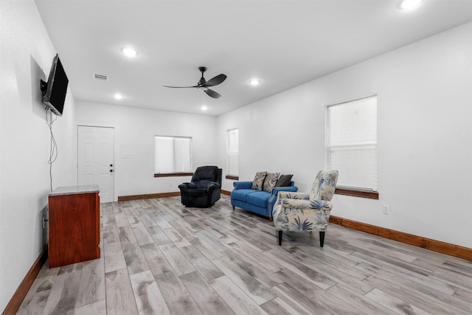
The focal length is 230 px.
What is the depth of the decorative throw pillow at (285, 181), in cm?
448.8
